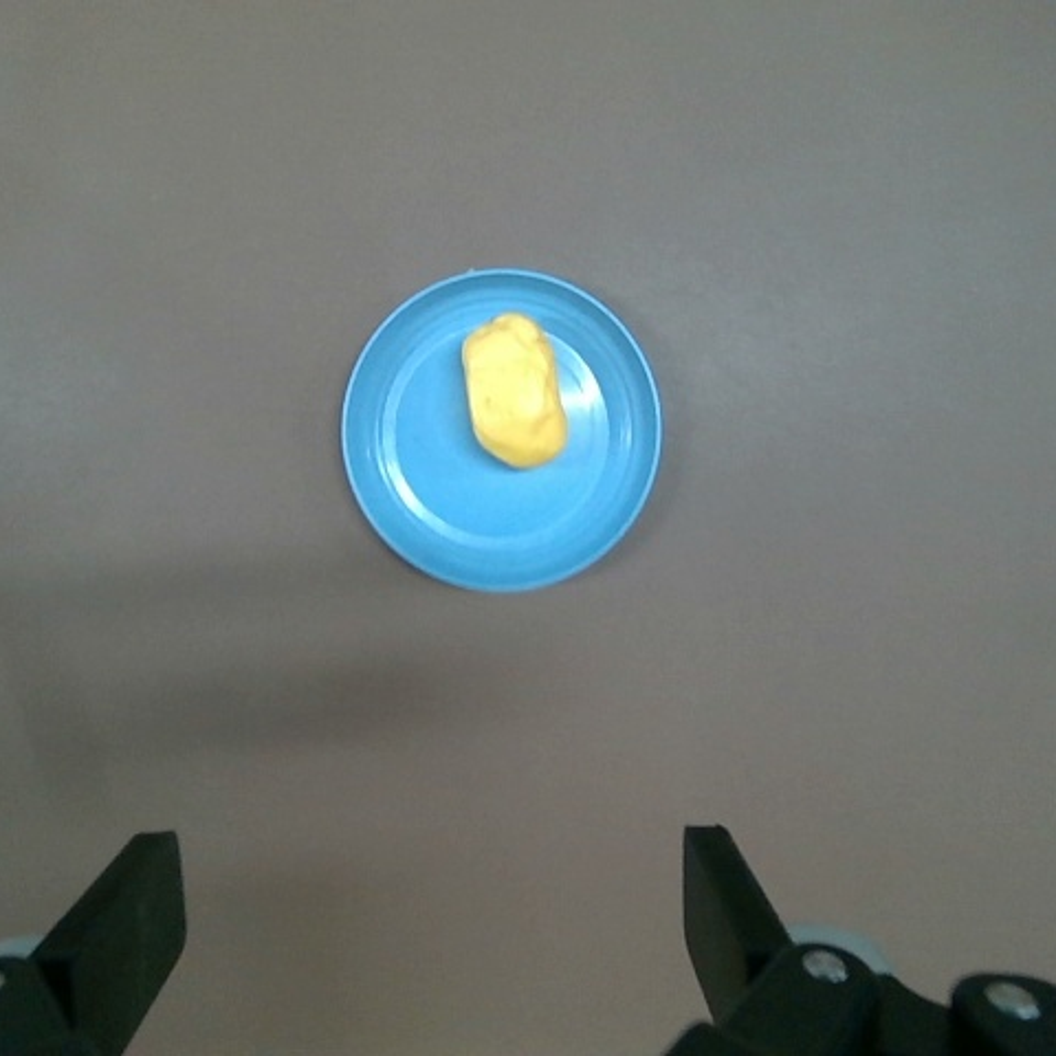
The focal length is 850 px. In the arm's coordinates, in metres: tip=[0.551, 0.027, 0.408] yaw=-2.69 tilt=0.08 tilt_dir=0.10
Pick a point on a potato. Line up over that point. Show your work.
Potato: at (511, 394)
Spot straight below the gripper: (511, 570)
Offset right in the picture ≈ 0.003 m
Offset up in the picture ≈ 0.110 m
Picture right, in the arm's axes = (cos(yaw), sin(yaw)) = (cos(-2.69), sin(-2.69)) = (-0.900, -0.436)
Picture up, in the arm's axes = (-sin(yaw), cos(yaw)) = (0.436, -0.900)
Move = offset right × picture right + offset up × picture up = 0.003 × (-0.900, -0.436) + 0.110 × (0.436, -0.900) = (0.045, -0.100) m
Target = tip + move = (0.551, 0.027) + (0.045, -0.100) = (0.596, -0.073) m
Distance to move = √(0.045² + (-0.100)²) = 0.110 m
Lined up to begin with (within 0.02 m)? 0.110 ≥ 0.02, so no
